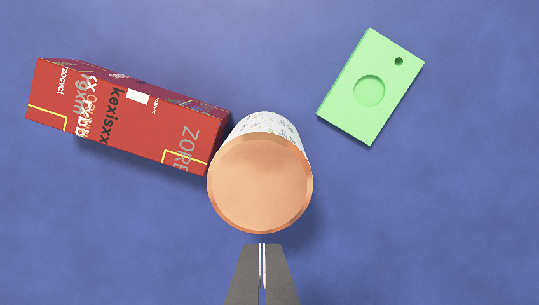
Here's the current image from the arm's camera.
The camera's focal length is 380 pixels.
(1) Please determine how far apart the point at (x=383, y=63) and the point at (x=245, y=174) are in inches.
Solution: 6.6
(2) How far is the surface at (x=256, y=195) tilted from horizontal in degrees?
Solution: 0
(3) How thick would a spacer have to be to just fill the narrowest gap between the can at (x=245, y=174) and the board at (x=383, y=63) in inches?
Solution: 0.9
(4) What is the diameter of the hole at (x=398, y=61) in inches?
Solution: 0.3
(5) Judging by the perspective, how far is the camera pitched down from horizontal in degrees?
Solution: 78
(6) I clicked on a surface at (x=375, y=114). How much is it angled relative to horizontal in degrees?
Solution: 0
